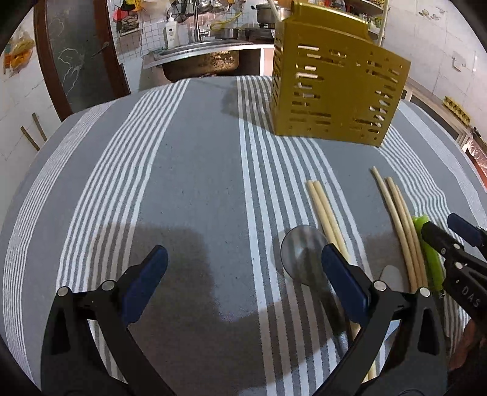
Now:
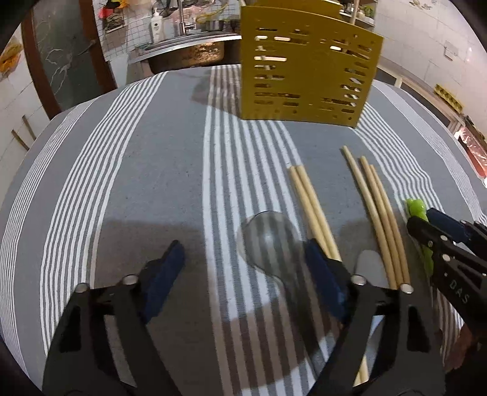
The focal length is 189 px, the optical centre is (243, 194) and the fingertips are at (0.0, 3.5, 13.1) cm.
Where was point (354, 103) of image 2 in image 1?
[380, 124]
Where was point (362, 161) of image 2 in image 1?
[389, 182]
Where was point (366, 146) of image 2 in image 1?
[390, 166]
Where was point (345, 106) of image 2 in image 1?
[371, 126]
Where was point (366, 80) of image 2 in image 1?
[393, 103]
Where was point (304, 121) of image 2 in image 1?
[334, 139]
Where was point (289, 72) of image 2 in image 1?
[325, 91]
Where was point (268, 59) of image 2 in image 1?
[306, 78]
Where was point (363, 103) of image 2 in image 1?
[388, 124]
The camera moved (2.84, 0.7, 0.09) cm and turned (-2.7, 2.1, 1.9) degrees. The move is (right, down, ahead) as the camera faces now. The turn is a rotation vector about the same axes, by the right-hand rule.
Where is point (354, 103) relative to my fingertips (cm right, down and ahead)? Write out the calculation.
Match in image 1: (380, 124)
Lens distortion: too large to triangulate
Depth ≈ 17.4 cm
Right of the camera ≈ 13.1 cm
Down from the camera ≈ -10.6 cm
Offset = (right, down, depth) - fingertips = (13.1, -10.6, 17.4) - (0.0, 3.5, 13.1) = (13.1, -14.1, 4.3) cm
Between the fingers? no
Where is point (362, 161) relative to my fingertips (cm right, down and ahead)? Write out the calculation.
Match in image 1: (389, 182)
Lens distortion: too large to triangulate
Depth ≈ 15.4 cm
Right of the camera ≈ 11.6 cm
Down from the camera ≈ -3.1 cm
Offset = (right, down, depth) - fingertips = (11.6, -3.1, 15.4) - (0.0, 3.5, 13.1) = (11.6, -6.6, 2.3) cm
Between the fingers? no
